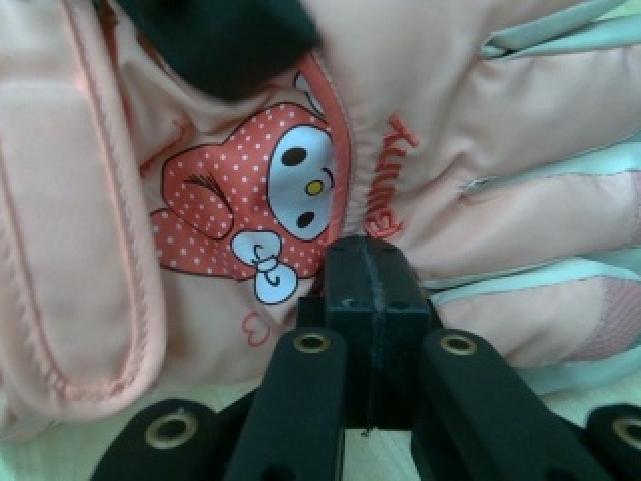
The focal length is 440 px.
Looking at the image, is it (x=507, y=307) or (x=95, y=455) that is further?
(x=95, y=455)

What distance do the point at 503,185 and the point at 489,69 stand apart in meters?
0.025

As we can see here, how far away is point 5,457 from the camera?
0.387 ft

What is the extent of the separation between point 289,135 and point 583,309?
0.229 feet

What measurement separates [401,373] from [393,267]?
0.065 ft

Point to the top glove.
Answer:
(313, 181)

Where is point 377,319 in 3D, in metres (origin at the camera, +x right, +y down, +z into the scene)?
(0.009, 0.013, 0.072)

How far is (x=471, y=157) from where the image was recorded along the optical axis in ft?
0.296

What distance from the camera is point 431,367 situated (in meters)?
0.064

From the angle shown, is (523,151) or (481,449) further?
(523,151)

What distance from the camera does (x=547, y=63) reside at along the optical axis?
84 millimetres

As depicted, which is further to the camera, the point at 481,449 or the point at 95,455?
the point at 95,455

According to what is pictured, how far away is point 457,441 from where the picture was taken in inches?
2.19

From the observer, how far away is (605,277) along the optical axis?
9.1 centimetres

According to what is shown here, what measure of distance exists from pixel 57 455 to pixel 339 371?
4.02 inches

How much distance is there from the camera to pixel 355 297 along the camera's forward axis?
0.075m

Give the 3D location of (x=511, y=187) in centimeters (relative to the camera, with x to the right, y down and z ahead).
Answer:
(4.1, -1.1, 9.4)

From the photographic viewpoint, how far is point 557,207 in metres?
0.092
